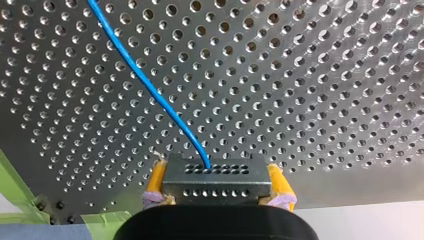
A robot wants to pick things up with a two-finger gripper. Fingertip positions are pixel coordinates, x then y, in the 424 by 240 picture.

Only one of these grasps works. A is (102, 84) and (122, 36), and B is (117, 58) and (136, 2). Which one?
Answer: B

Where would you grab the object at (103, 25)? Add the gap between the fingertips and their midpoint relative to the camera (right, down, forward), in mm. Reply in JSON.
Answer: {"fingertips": [[69, 7], [179, 55]], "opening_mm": 60, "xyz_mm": [-46, -51, 158]}

